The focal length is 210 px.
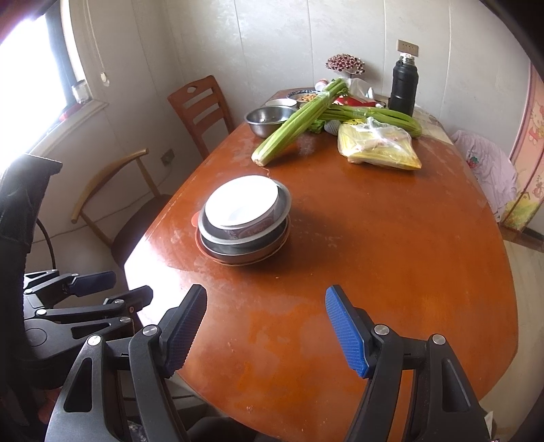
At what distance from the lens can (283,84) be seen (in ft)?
3.27

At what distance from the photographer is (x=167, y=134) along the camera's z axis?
3.689ft

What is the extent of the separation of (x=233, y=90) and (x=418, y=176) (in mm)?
1188

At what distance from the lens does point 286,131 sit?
1.495 feet

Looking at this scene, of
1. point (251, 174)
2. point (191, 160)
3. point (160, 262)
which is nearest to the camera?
point (160, 262)

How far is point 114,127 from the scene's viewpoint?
73.8cm

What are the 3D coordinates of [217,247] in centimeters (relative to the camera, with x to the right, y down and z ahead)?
(-7.1, 2.0, 28.4)

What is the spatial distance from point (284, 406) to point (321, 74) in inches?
51.75

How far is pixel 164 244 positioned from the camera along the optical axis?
379 millimetres

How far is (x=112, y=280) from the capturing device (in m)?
0.17

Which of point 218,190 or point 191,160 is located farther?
point 191,160

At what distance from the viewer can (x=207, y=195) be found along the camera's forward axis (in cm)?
45.3

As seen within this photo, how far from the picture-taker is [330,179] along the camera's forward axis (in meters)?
0.44

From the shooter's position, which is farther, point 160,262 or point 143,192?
point 143,192

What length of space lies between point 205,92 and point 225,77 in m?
0.16

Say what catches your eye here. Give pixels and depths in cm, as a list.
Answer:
- stacked bowls [245,218]: 27.3 cm

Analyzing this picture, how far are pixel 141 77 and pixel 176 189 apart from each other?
80.7cm

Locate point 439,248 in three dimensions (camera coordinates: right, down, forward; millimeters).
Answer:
(322, 29, 298)
